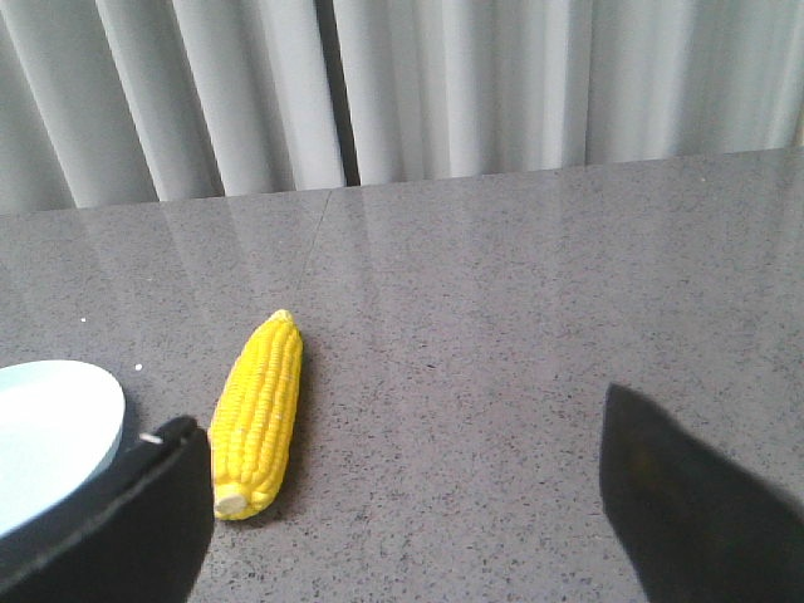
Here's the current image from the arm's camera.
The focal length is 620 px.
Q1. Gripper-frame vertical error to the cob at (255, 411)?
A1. The TCP, moving up or down in gripper coordinates to center on the cob at (255, 411), needs to go 12.5 cm down.

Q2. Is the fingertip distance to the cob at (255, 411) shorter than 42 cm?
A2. yes

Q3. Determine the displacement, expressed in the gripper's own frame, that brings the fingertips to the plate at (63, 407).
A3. Move 24.6 cm to the left, 16.8 cm down and 29.1 cm forward.

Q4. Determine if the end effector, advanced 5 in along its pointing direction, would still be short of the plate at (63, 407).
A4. yes

